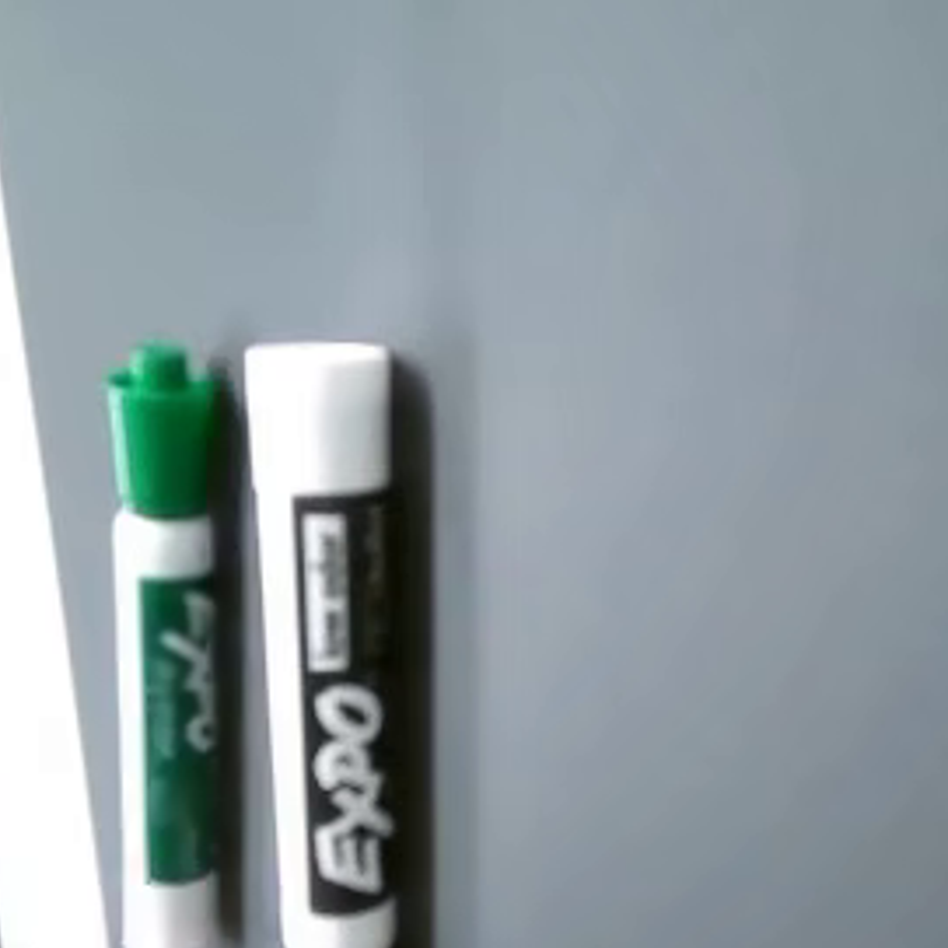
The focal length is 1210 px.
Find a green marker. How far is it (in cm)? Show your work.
Position in the image: (166, 404)
Endpoints: (117, 655), (215, 655)
Apparent span = 215 - 117 = 98 px
Physical span ≈ 1.8 cm
Depth = focal length * physical span / apparent span = 1210 * 1.8 / 98 = 22.2 cm
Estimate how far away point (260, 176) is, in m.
0.19
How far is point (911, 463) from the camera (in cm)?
10.5
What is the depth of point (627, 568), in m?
0.14
